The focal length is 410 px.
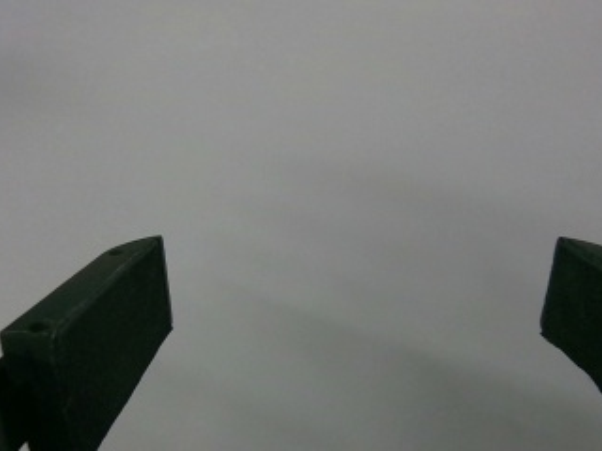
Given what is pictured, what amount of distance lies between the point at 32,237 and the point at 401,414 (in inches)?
5.85

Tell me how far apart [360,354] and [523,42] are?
206 millimetres

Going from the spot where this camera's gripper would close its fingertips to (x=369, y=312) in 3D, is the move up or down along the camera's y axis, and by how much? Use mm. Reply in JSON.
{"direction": "down", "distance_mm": 22}

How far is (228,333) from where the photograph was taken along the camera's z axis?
13.3cm

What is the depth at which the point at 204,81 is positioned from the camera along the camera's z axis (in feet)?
0.71

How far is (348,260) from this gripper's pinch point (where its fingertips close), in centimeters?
3.6

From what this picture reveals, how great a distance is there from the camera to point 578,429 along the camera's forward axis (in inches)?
4.31

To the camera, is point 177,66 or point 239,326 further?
point 177,66

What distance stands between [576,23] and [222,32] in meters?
0.21

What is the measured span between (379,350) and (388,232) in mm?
46

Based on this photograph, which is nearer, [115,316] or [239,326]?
[115,316]

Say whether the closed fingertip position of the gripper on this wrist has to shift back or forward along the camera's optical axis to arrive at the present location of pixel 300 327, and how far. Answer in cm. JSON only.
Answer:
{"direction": "forward", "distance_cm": 2.1}

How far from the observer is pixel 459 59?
0.717ft

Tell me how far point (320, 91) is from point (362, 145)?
1.76 inches

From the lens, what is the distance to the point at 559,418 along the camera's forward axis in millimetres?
111

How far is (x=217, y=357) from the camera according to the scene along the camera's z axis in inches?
5.06

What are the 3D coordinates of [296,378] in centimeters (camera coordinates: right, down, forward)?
(-0.1, 4.6, 12.3)

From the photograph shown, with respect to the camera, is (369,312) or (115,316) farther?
(369,312)

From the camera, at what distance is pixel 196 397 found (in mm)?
122

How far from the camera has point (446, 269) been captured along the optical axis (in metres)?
0.14

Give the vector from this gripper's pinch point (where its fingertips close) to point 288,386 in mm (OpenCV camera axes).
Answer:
(-17, 42, 10)

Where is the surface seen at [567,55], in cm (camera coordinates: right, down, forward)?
(14.6, -9.3, 21.6)

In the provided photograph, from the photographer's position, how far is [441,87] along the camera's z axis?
0.20 meters

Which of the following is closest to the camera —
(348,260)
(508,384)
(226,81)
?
(508,384)

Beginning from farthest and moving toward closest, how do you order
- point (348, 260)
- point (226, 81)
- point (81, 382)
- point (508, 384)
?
point (226, 81)
point (348, 260)
point (508, 384)
point (81, 382)

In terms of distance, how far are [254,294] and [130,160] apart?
91 mm

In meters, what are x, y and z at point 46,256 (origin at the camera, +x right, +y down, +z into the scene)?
(-0.095, 0.012, 0.156)
